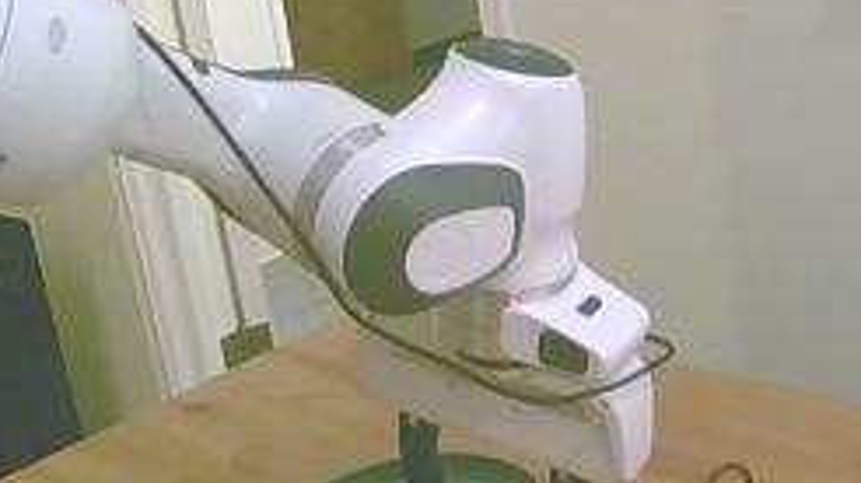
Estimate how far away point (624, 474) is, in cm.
81.1
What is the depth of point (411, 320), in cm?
84.9
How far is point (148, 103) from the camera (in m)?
0.69
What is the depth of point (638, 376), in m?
0.81
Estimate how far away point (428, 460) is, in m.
0.89
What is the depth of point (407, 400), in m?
0.87
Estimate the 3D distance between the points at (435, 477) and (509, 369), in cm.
13.0
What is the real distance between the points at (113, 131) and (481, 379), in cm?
34.1
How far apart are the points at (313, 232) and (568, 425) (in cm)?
20.9
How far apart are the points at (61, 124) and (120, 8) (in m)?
0.06
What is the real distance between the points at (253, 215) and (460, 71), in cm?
13.8
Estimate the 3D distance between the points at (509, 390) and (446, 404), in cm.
4.9
